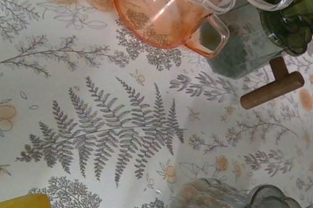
Do I correct left or right to get aligned with the handle at pixel column 272, row 87?
right
How far away along the pointing direction is the handle at pixel column 272, row 87 from the gripper fingertips? Roughly is fine.
23 cm
